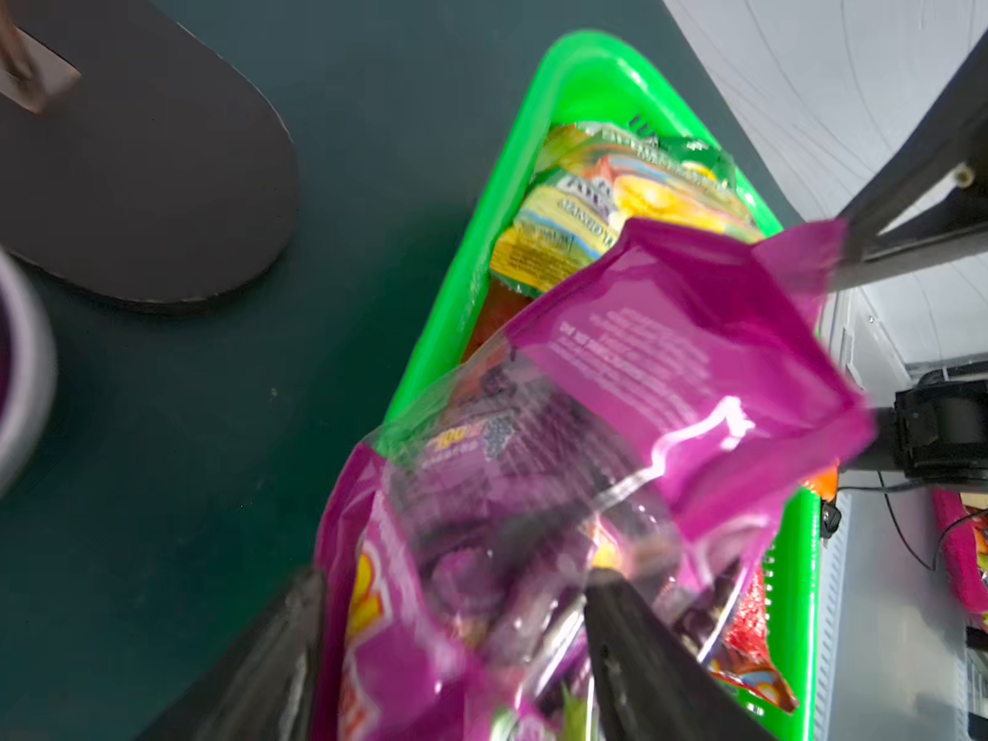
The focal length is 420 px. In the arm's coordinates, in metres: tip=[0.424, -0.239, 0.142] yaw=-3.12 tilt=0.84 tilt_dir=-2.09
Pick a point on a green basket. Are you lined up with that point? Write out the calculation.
Green basket: pixel (597, 81)
Going straight down, the gripper lands at: (329, 525)
Gap right in the image: about 0.109 m
Gap up in the image: about 0.218 m
Image right, in the arm's axes = (cos(yaw), sin(yaw)) = (cos(-3.12), sin(-3.12)) = (-1.000, -0.022)
Image up, in the arm's axes = (-sin(yaw), cos(yaw)) = (0.022, -1.000)
Move = gap right * image right + gap up * image up = 0.109 * (-1.000, -0.022) + 0.218 * (0.022, -1.000) = (-0.104, -0.220) m
New position = tip + move = (0.424, -0.239) + (-0.104, -0.220) = (0.320, -0.459) m
Distance to move = sqrt((-0.104)^2 + (-0.220)^2) = 0.243 m
Lined up (within 0.02 m)? 0.243 >= 0.02, so no
